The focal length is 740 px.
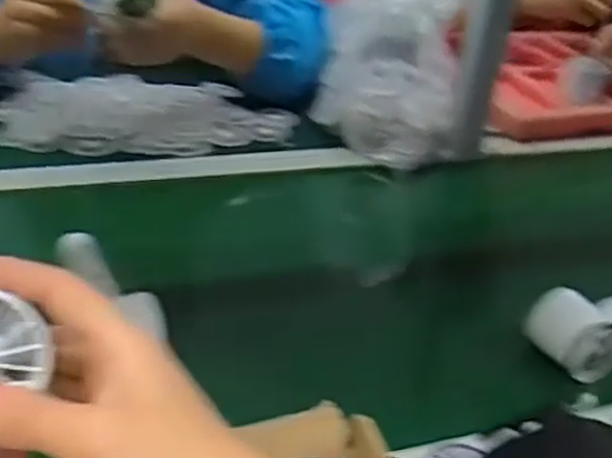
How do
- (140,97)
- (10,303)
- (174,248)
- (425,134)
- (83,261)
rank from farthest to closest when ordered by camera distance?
(174,248), (140,97), (425,134), (83,261), (10,303)

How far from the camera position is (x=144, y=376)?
0.913 feet

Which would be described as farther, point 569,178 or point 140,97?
point 569,178

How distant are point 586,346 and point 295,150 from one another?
420 millimetres

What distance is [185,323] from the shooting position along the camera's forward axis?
3.556 feet

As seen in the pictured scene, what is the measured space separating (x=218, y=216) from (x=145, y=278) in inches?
5.44

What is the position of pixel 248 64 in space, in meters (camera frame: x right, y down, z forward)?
(-0.067, -0.193, 0.877)

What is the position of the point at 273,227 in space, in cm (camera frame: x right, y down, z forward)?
(-4.6, -0.1, 104.3)

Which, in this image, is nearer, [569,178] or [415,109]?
[415,109]

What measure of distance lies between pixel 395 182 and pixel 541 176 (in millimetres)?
499

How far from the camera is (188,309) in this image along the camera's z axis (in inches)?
42.48

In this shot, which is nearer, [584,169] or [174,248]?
[174,248]

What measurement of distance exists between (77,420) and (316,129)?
0.681m

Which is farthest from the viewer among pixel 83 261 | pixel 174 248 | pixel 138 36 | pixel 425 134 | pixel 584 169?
pixel 584 169

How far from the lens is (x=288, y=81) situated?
0.926m

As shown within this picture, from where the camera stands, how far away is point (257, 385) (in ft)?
3.628

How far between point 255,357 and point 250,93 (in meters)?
0.391

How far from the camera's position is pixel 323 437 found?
0.421m

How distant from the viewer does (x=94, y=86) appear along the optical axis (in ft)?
3.068

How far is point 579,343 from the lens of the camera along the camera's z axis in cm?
53.9

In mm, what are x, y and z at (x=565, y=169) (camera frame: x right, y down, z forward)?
(437, -101, 1231)

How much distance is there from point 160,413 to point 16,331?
2.41 inches

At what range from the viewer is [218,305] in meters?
1.083
